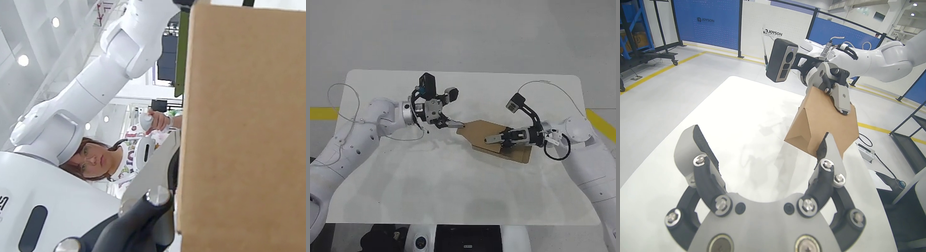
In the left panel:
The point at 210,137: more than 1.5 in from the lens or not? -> Yes.
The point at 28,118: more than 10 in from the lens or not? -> Yes.
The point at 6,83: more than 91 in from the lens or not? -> Yes.
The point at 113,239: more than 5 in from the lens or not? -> No.
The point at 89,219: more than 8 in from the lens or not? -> Yes.
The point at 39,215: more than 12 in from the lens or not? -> Yes.
